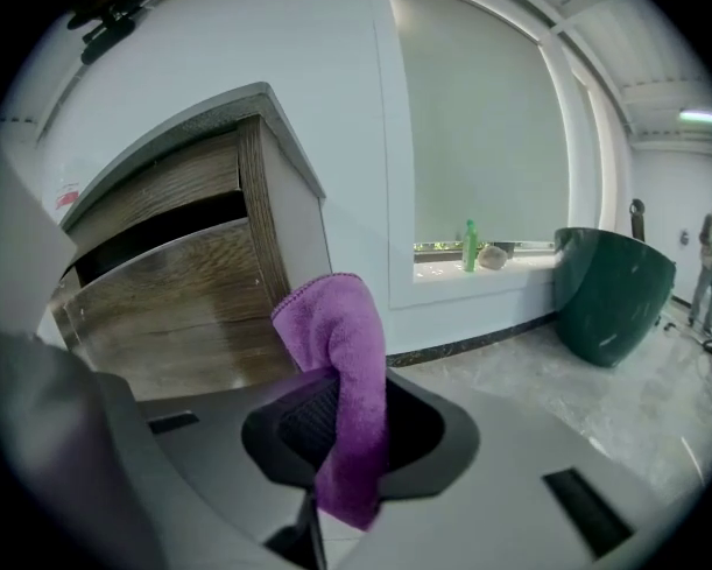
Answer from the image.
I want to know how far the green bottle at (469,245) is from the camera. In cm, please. 70.6 cm
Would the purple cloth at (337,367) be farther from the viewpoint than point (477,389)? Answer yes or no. no
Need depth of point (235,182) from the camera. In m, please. 0.102 m
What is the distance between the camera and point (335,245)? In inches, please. 23.0 in
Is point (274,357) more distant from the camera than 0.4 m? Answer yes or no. no
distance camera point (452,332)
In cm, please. 76.6 cm
